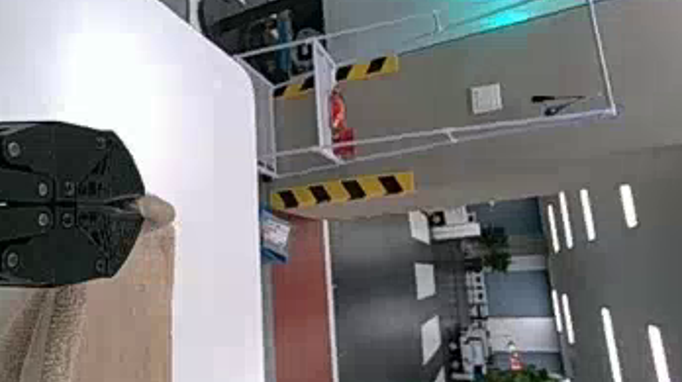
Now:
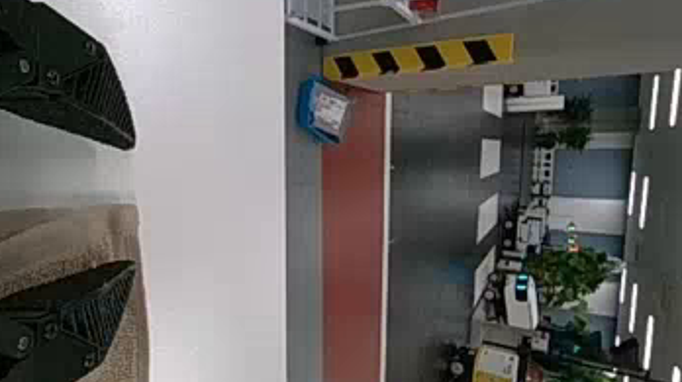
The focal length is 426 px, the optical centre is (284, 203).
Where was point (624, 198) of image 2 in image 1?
[551, 316]
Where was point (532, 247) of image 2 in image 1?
[478, 368]
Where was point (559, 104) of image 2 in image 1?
[476, 231]
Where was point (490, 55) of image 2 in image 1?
[398, 187]
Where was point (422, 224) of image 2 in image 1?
[368, 342]
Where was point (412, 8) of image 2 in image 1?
[336, 153]
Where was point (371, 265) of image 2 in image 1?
out of view
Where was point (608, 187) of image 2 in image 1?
[536, 306]
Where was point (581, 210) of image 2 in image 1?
[517, 329]
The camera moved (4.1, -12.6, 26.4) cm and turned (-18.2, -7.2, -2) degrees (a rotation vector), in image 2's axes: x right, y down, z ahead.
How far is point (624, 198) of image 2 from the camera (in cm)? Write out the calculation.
Same point in image 1: (551, 316)
Lens distortion: small
Without the rotation = (551, 316) rotated by (18.2, 7.2, 2) degrees = (618, 192)
Shift in x = 618 − 624 = -6 px, too small to triangulate
Depth by eye ≈ 1242.2 cm
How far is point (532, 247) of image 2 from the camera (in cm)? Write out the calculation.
Same point in image 1: (478, 368)
Lens distortion: small
Without the rotation = (478, 368) rotated by (18.2, 7.2, 2) degrees = (526, 238)
Shift in y = 238 − 247 = -9 px, too small to triangulate
Depth by eye ≈ 830.4 cm
